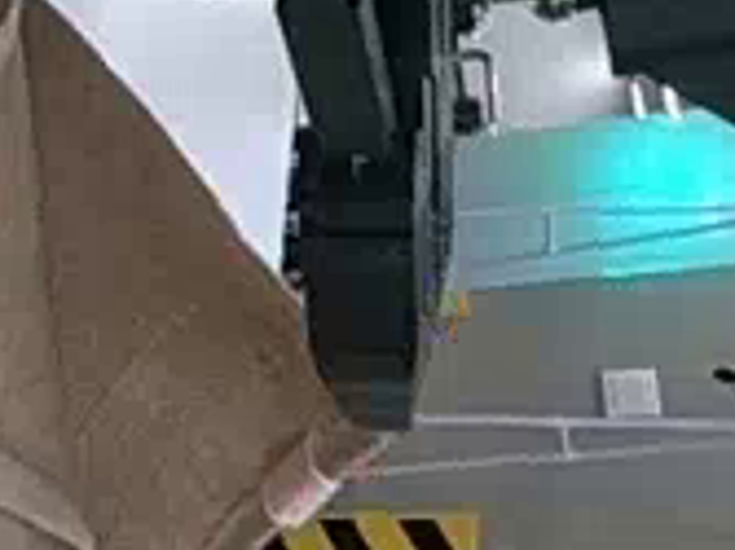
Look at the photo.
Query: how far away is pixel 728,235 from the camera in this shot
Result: Its depth is about 2.48m.
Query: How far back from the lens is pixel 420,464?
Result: Its depth is about 2.17m.
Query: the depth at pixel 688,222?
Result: Pixel 688,222 sits about 2.51m away.
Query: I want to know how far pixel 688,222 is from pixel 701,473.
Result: Straight line: 0.70m.
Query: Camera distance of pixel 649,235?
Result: Maybe 2.44m.
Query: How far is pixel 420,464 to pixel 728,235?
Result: 0.99m or so.
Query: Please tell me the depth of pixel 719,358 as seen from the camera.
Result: The camera is 2.26m from pixel 719,358.
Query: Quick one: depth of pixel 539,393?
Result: 2.30m, roughly.
